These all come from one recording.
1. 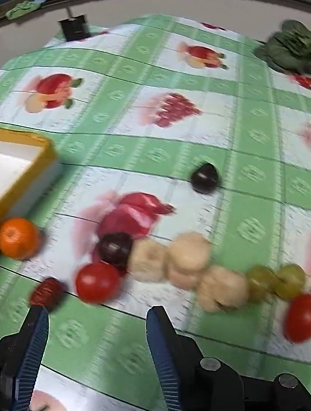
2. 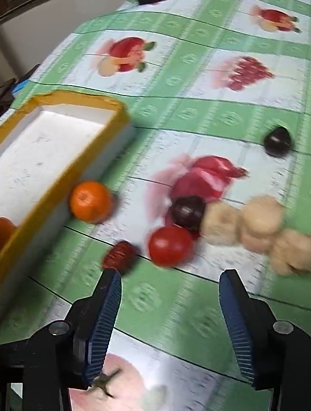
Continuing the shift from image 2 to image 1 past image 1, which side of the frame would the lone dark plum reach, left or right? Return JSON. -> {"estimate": "left"}
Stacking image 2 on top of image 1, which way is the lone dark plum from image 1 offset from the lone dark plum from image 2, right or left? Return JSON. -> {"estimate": "left"}
